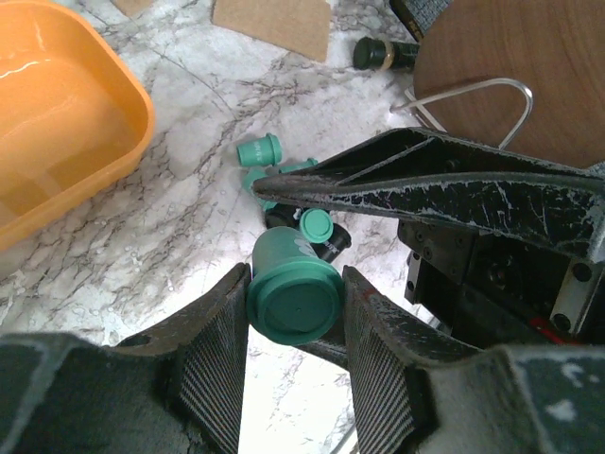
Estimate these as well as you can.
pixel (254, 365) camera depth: 36.4 centimetres
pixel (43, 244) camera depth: 32.2 centimetres
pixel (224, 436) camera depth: 9.5 centimetres
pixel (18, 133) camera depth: 33.1 centimetres
